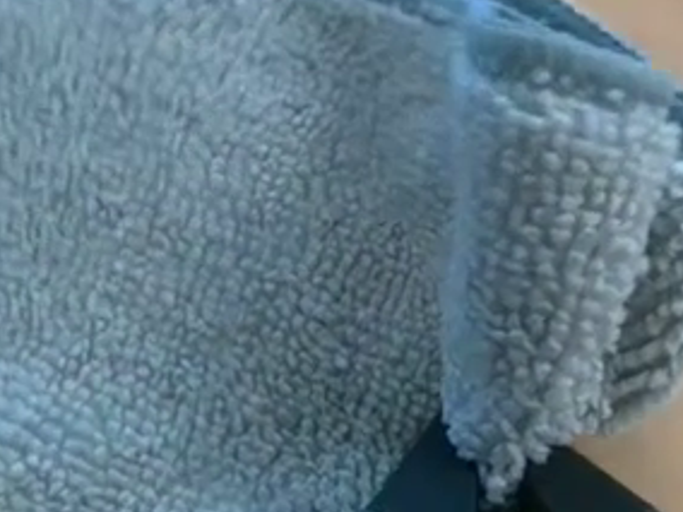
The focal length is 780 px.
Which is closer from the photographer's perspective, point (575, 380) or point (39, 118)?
point (575, 380)

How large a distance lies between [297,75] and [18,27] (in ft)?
0.14

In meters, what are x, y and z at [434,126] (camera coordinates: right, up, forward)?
(0.013, 0.018, 0.112)

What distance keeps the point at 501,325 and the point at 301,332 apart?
30mm

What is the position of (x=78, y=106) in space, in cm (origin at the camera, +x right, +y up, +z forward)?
(-3.9, 2.2, 12.2)

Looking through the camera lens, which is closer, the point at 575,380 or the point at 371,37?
the point at 575,380

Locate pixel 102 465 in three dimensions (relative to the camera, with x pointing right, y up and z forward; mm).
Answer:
(-32, -29, 108)

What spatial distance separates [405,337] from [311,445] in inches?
0.77

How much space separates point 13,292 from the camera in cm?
11.6

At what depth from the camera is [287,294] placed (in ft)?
0.37

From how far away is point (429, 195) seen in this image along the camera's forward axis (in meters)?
0.11

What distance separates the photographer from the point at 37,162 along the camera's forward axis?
0.12 m

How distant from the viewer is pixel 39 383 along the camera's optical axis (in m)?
0.11

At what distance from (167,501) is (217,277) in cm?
3.2

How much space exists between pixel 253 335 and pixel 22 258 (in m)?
0.04

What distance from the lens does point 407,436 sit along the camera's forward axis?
10.3cm

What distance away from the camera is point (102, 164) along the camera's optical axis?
4.72 inches

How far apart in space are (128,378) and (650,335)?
0.07 metres

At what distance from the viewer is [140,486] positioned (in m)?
0.11

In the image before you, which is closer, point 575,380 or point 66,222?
point 575,380

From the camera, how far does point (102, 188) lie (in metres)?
0.12
